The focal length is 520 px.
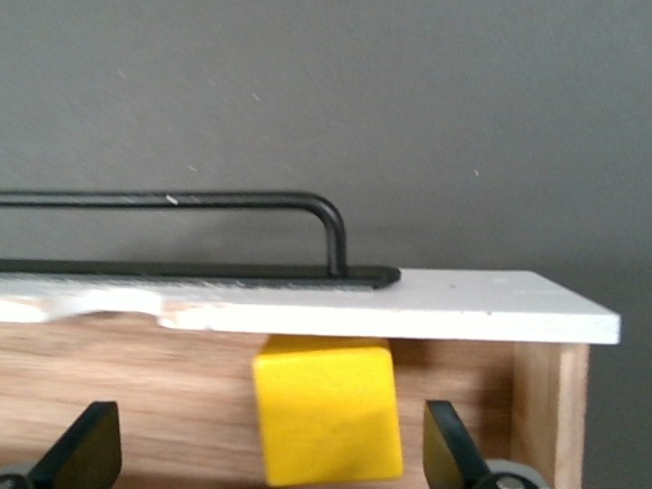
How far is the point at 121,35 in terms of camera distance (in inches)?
13.12

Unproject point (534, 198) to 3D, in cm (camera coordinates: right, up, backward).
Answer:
(13.3, 2.9, -33.9)

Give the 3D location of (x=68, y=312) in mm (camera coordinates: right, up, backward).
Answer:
(-85, -23, -167)

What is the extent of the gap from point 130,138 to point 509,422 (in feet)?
0.923

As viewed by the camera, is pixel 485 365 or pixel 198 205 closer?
pixel 198 205

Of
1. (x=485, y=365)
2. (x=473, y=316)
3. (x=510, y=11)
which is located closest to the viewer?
(x=473, y=316)

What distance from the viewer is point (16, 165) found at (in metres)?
0.346

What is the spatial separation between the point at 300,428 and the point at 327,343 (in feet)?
0.093

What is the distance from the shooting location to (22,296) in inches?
6.45

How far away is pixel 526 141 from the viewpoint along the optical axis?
13.17 inches

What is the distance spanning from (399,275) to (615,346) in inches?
8.98

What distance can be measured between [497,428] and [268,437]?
0.113 meters

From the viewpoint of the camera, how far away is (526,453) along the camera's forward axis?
0.693ft

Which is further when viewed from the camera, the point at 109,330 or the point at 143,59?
the point at 143,59

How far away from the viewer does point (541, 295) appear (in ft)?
0.608

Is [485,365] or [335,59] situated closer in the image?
[485,365]

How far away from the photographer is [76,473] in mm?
121

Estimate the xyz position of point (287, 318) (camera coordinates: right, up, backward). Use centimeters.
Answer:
(-1.2, -2.3, -16.1)

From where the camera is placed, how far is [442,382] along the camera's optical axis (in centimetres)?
23.0

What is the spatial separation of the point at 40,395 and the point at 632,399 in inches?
14.00

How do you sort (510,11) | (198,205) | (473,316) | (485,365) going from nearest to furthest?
(473,316)
(198,205)
(485,365)
(510,11)

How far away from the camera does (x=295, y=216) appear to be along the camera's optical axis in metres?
0.345

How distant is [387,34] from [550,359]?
0.748 feet
